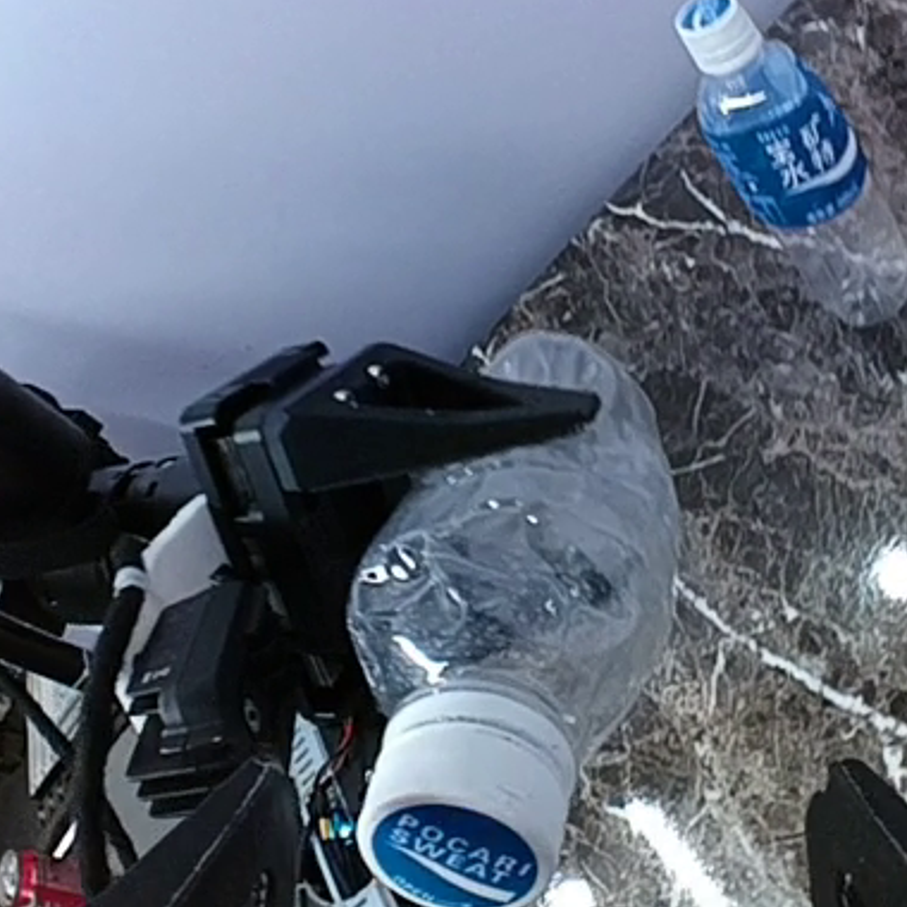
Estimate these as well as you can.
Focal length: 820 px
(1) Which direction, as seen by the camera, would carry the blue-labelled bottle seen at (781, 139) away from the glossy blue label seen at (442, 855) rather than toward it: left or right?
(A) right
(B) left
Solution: A
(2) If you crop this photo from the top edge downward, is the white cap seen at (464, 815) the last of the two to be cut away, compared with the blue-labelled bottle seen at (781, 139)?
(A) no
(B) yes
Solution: B
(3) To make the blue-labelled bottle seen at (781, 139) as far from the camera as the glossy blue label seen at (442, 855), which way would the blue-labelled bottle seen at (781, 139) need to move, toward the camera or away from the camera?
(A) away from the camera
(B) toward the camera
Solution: B
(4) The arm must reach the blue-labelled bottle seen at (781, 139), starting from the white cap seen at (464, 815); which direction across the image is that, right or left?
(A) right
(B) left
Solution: A
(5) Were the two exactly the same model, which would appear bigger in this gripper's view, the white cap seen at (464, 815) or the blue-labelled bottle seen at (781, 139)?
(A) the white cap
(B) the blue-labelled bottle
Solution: A
